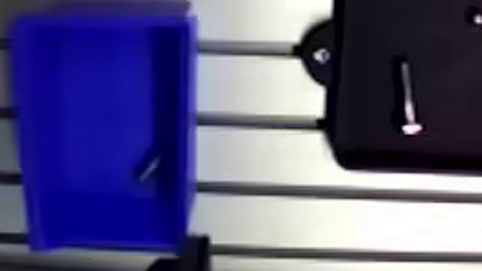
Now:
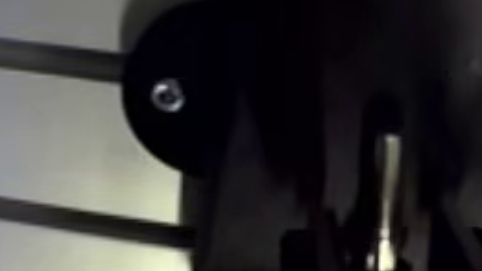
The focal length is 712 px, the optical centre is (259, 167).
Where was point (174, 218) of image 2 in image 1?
[321, 113]
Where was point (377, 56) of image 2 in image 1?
[394, 34]
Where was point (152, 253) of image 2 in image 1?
[310, 134]
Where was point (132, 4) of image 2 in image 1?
[301, 24]
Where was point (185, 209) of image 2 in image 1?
[326, 106]
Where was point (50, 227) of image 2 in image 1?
[264, 128]
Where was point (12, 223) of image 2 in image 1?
[246, 128]
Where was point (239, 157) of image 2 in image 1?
[347, 80]
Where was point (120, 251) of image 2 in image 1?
[296, 135]
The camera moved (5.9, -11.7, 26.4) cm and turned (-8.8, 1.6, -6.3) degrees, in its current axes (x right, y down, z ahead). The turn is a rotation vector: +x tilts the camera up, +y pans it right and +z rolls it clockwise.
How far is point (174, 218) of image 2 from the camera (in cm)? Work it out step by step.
Same point in image 1: (321, 113)
Lens distortion: small
With the camera's turn undone = (321, 113) rotated by (8.8, -1.6, 6.3) degrees = (314, 8)
Shift in y = 8 - 218 = -210 px
Pixels from centre = 8 - 167 = -159 px
Depth = (focal length * move down - pixels from centre * move ahead) / shift = (712 * (-11.7) - (-159) * 26.4) / (-210) = (-8330.4 - (-4197.6)) / (-210) = -4132.8 / (-210) = 19.7 cm
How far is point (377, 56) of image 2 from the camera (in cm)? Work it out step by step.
Same point in image 1: (394, 34)
Lens distortion: small
With the camera's turn undone = (394, 34) rotated by (8.8, -1.6, 6.3) degrees = (399, -67)
Shift in y = -67 - 56 = -123 px
Pixels from centre = -67 - 167 = -234 px
Depth = (focal length * move down - pixels from centre * move ahead) / shift = (712 * (-11.7) - (-234) * 26.4) / (-123) = (-8330.4 - (-6177.6)) / (-123) = -2152.8 / (-123) = 17.5 cm
